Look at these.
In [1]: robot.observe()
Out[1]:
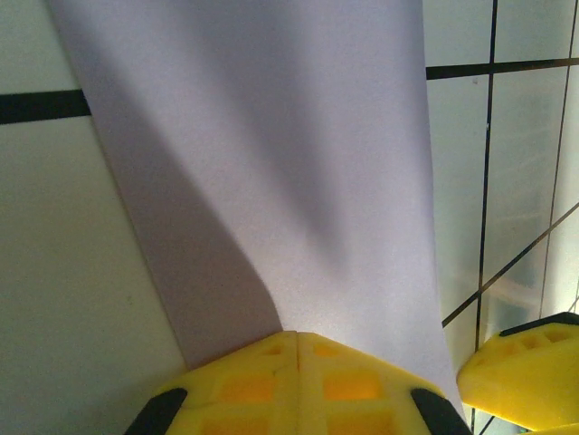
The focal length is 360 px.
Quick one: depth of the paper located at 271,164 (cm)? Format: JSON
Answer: {"value_cm": 8.2}
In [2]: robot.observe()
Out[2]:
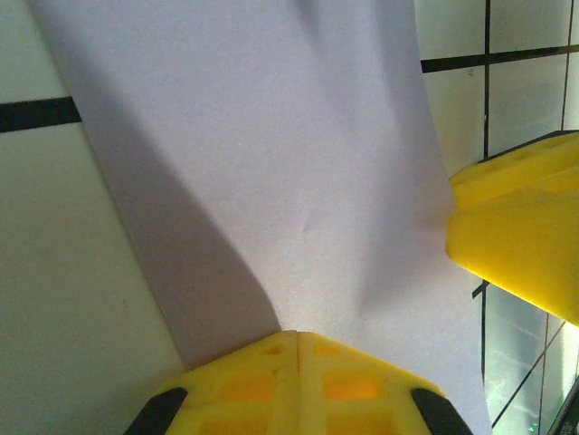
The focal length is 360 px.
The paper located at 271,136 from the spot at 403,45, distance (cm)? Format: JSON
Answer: {"value_cm": 5.6}
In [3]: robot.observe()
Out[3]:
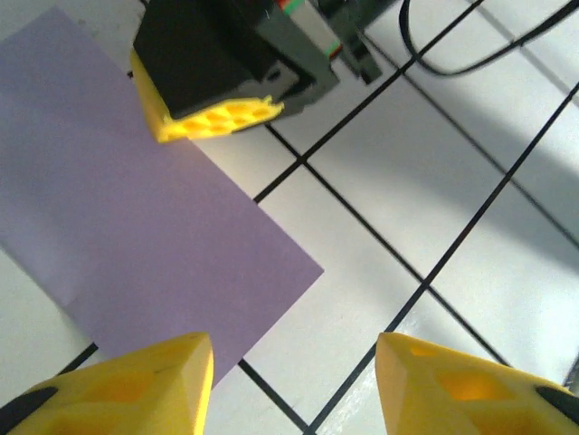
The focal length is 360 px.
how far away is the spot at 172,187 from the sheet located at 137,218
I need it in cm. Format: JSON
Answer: {"value_cm": 2.4}
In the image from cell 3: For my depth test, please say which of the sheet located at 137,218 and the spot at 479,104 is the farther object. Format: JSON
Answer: {"value": "spot at 479,104"}
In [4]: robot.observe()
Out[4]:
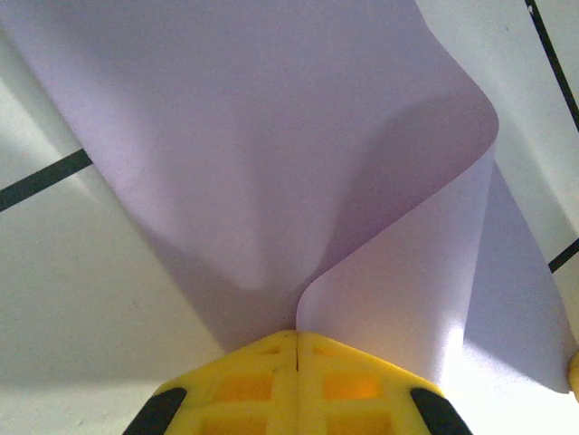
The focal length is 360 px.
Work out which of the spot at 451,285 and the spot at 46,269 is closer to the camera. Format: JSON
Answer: {"value": "spot at 46,269"}
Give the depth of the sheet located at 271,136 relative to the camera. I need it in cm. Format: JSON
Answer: {"value_cm": 9.3}
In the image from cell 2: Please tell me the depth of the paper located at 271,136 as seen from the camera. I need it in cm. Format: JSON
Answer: {"value_cm": 8.2}
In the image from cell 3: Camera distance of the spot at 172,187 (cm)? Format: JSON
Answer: {"value_cm": 18.8}
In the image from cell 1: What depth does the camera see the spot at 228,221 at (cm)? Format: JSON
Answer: {"value_cm": 7.7}
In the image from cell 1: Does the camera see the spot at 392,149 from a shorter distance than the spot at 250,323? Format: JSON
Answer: {"value": false}
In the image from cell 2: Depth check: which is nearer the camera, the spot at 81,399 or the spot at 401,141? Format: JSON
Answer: {"value": "spot at 81,399"}
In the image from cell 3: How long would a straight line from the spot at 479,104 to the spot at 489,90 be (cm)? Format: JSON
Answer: {"value_cm": 1.8}
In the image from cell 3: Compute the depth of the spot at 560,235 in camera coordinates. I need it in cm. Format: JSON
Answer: {"value_cm": 23.5}
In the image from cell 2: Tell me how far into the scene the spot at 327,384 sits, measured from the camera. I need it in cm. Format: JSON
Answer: {"value_cm": 7.1}
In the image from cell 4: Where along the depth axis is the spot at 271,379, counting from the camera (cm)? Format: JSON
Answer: {"value_cm": 7.0}
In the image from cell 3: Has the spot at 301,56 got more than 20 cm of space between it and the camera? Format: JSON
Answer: {"value": false}
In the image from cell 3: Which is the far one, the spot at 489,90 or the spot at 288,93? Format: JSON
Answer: {"value": "spot at 489,90"}
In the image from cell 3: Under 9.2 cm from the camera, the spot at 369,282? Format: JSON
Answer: {"value": false}
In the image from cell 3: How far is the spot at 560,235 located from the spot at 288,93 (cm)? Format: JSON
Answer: {"value_cm": 21.1}
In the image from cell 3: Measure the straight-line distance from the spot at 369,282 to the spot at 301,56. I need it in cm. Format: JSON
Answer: {"value_cm": 12.6}
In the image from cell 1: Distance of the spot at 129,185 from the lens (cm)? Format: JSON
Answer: {"value_cm": 6.3}
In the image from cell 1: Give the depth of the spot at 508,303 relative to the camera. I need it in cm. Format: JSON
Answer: {"value_cm": 20.3}
